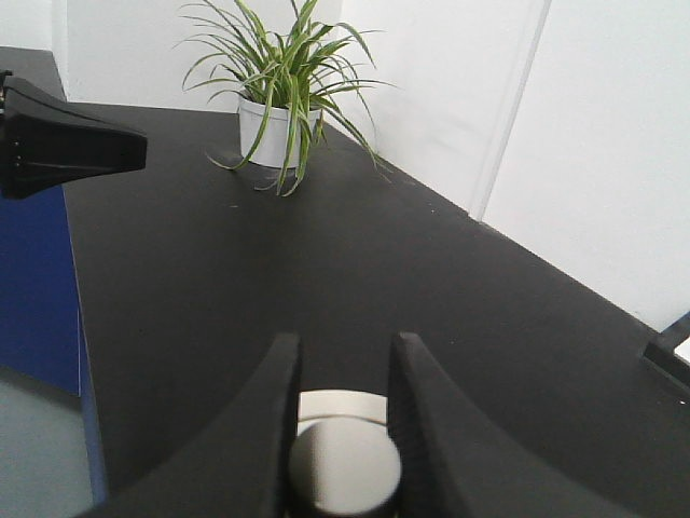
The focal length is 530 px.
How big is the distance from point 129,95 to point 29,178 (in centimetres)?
114.7

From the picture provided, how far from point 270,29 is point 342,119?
1.308 feet

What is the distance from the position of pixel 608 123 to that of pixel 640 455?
50.1 cm

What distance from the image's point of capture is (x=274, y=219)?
879 millimetres

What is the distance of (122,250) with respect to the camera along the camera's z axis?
69.6 cm

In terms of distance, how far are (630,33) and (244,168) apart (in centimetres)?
69.7

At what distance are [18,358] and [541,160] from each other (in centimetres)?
132.4

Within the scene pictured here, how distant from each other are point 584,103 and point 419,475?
89.5cm

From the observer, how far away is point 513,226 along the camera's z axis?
99.9cm

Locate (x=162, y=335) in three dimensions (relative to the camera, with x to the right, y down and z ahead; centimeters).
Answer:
(-18.7, 9.7, 55.7)

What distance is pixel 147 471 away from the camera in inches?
16.28

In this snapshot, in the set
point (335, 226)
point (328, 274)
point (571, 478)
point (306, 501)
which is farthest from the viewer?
point (335, 226)

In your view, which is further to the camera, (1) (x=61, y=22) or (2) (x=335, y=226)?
(1) (x=61, y=22)

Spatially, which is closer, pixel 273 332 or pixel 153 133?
pixel 273 332

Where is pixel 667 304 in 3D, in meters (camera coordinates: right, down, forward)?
(0.460, 0.089, 0.759)

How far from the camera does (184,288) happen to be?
644mm

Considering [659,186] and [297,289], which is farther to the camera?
[659,186]

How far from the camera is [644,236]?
78.2 centimetres

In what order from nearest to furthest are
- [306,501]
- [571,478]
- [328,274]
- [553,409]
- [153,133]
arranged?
[306,501]
[571,478]
[553,409]
[328,274]
[153,133]

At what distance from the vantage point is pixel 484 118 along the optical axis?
1.040m

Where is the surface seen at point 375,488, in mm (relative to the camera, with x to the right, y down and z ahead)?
(5, 40, 86)

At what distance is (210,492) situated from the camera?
6.7cm

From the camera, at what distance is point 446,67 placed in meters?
1.123
